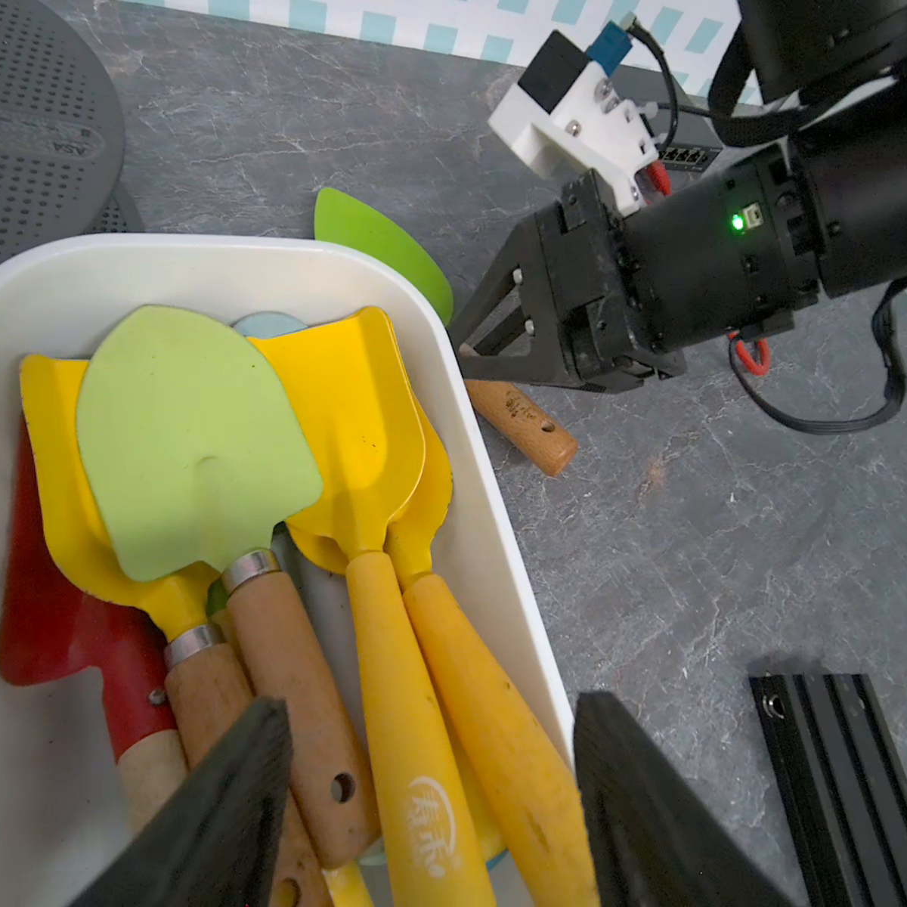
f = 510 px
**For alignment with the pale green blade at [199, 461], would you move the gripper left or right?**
The answer is left.

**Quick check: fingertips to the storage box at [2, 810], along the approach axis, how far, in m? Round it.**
Around 0.02 meters forward.

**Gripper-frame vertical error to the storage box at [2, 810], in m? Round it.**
It's 0.06 meters down.

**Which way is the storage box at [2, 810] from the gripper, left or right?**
Left.

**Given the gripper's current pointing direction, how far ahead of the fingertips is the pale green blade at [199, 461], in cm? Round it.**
Around 10 centimeters forward.

